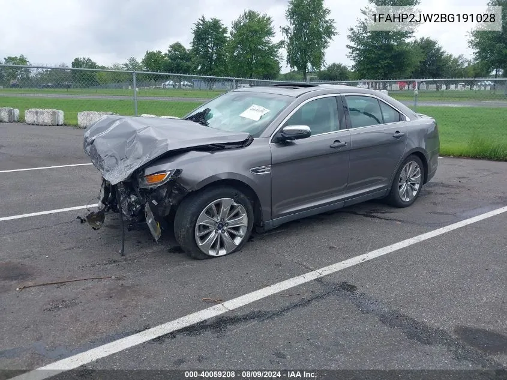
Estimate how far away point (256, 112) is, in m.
5.410
